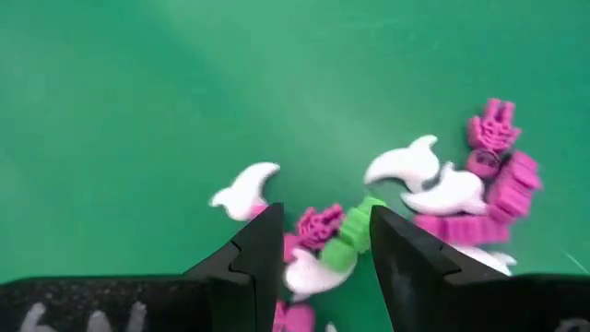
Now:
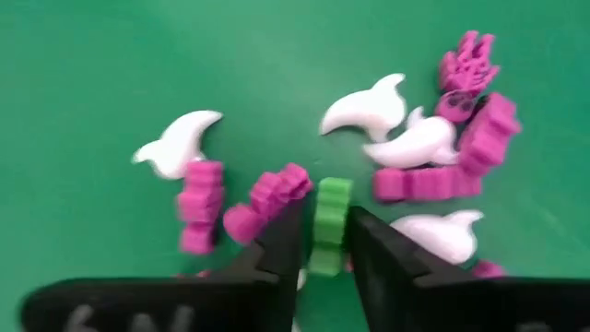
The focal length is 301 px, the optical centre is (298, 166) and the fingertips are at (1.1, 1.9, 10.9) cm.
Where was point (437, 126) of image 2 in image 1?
[467, 179]
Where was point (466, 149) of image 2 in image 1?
[493, 201]
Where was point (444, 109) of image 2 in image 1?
[473, 165]
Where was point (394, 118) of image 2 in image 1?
[428, 172]
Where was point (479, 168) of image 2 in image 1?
[506, 217]
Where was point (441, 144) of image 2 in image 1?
[471, 195]
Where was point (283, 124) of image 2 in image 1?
[332, 175]
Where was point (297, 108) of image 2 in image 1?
[344, 161]
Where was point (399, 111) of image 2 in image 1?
[433, 167]
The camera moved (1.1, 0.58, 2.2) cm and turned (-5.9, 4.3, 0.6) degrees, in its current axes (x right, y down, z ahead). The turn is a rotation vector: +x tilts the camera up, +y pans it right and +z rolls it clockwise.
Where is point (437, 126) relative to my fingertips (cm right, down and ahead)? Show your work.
In image 1: (467, 179)
Lens distortion: small
Corrected for the turn = (467, 179) rotated by (5.9, -4.3, -0.6) degrees = (439, 146)
Shift in y = 146 - 126 = 20 px
Pixels from centre = 146 - 166 = -20 px
Depth = (focal length * move down - pixels from centre * move ahead) / shift = (301 * 0.58 - (-20) * 2.2) / 20 = (174.58 - (-44)) / 20 = 218.58 / 20 = 10.9 cm
Right of the camera = (x - centre x) * depth / focal length = (437 - 298) * 10.9 / 301 = 5.0 cm
Down from the camera = (y - centre y) * depth / focal length = (126 - 166) * 10.9 / 301 = -1.4 cm
From the fingertips = (right, down, depth) - fingertips = (5.0, -1.4, 10.9) - (1.1, 1.9, 10.9) = (3.9, -3.3, 0.0) cm
Is that point where the fingertips would close? no
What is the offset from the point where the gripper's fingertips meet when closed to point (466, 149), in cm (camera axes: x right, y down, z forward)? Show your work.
In image 1: (493, 201)
Lens distortion: small
Corrected for the turn = (493, 201) rotated by (5.9, -4.3, -0.6) degrees = (461, 167)
Shift in y = 167 - 149 = 18 px
Pixels from centre = 167 - 166 = 1 px
Depth = (focal length * move down - pixels from centre * move ahead) / shift = (301 * 0.58 - 1 * 2.2) / 18 = (174.58 - 2.2) / 18 = 172.38 / 18 = 9.6 cm
Right of the camera = (x - centre x) * depth / focal length = (466 - 298) * 9.6 / 301 = 5.4 cm
Down from the camera = (y - centre y) * depth / focal length = (149 - 166) * 9.6 / 301 = -0.5 cm
From the fingertips = (right, down, depth) - fingertips = (5.4, -0.5, 9.6) - (1.1, 1.9, 10.9) = (4.3, -2.4, -1.3) cm
Is that point where the fingertips would close? no
